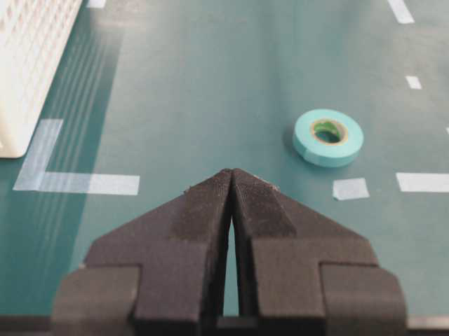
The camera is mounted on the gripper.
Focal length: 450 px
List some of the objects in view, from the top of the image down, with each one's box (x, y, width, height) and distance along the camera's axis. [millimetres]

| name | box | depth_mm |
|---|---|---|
| white plastic basket | [0, 0, 82, 158] | 336 |
| teal tape roll | [293, 109, 70, 58] | 370 |

